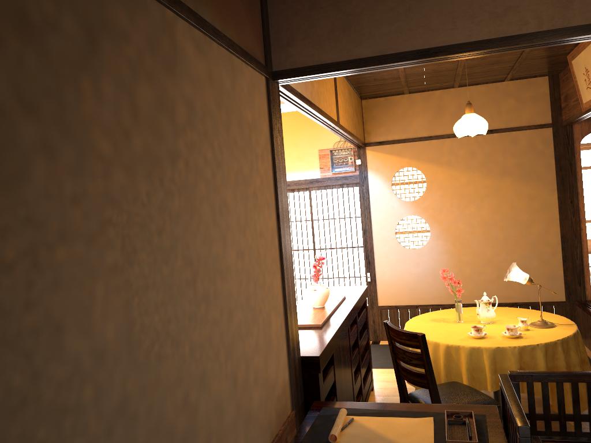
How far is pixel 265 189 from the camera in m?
2.44

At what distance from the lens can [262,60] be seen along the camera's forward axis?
2547 millimetres

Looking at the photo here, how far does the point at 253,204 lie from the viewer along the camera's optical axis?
226cm

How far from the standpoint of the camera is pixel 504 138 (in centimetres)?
600

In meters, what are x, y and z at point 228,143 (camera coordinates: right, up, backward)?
(-0.27, 0.25, -2.03)

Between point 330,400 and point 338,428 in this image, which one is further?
point 330,400

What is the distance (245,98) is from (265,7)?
2.16ft

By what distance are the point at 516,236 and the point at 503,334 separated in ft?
8.24

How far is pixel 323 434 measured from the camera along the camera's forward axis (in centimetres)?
223

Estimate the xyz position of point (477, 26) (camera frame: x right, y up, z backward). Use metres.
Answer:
(0.85, 0.85, -2.40)

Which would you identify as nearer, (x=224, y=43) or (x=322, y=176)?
(x=224, y=43)

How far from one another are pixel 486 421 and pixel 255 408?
3.32 feet

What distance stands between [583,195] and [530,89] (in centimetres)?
136

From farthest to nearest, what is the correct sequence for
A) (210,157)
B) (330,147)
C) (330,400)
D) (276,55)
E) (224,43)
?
(330,147)
(330,400)
(276,55)
(224,43)
(210,157)

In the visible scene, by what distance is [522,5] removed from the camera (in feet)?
7.71

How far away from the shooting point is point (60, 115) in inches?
43.6

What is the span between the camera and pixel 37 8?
3.48 ft

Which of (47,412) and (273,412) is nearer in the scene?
(47,412)

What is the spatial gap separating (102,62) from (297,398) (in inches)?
78.4

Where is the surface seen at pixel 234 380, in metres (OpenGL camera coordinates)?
(-0.23, -0.65, -1.91)

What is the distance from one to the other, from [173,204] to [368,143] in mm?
5067

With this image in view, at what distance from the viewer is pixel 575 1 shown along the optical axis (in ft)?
7.53

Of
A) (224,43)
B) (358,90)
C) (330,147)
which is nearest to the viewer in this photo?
(224,43)
